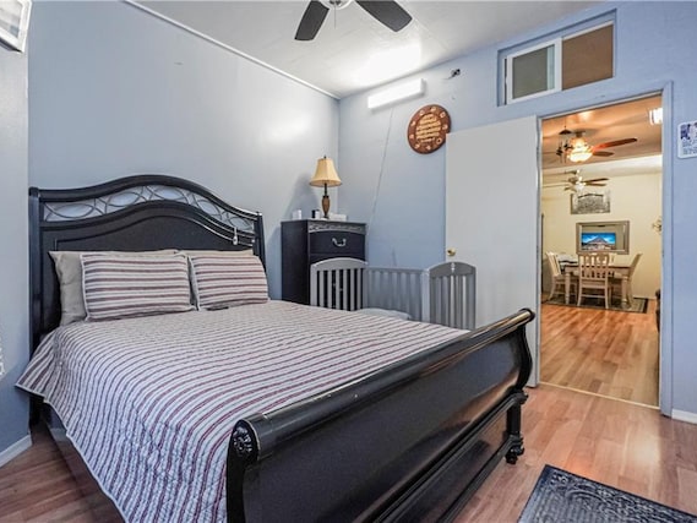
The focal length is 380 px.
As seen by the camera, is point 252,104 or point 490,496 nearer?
point 490,496

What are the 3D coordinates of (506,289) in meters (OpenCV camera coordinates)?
(1.26, 0.22, 3.03)

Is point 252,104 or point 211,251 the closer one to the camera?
point 211,251

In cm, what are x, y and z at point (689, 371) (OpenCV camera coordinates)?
(204, 66, 230)

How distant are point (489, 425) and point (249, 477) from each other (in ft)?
3.90

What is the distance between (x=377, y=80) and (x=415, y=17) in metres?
1.00

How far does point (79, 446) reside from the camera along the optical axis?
137cm

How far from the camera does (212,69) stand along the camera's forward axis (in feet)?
9.84

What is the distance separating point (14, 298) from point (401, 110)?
10.9 feet

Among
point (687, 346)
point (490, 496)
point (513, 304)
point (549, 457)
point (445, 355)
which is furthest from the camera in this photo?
point (513, 304)

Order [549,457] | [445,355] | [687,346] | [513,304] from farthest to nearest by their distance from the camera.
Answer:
[513,304] → [687,346] → [549,457] → [445,355]

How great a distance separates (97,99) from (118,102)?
124 millimetres

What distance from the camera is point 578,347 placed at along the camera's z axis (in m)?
3.92

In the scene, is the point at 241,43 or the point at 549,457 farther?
the point at 241,43

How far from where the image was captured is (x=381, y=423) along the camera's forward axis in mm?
1013

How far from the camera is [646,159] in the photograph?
20.1 ft

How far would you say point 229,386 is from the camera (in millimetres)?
1008

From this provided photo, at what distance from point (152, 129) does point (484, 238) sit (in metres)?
2.68

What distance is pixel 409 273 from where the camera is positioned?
3104 millimetres

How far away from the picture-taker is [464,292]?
2953 millimetres

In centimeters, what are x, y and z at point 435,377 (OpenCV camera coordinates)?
(29, 38, 125)

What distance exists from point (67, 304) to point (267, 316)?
1.07 m

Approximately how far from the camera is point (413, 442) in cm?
112
